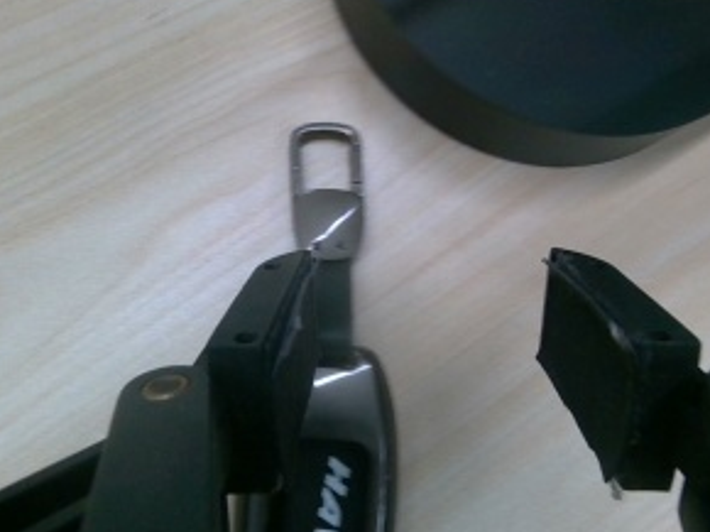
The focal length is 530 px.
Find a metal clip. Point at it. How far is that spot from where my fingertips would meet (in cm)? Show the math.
Where the fingertips would meet: at (425, 293), depth ≈ 11.4 cm
Metal clip: at (326, 209), depth ≈ 15.3 cm
Forward = object depth - fingertip depth = 15.3 - 11.4 = 3.9 cm
Right of the fingertips ≈ -2.5 cm
Down from the fingertips ≈ -2.1 cm
Straight-line distance = sqrt(forward^2 + right^2 + down^2) = sqrt(3.9^2 + (-2.5)^2 + (-2.1)^2) = 5.1 cm
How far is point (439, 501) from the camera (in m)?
0.15
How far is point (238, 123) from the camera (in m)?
0.16
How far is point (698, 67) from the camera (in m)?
0.19
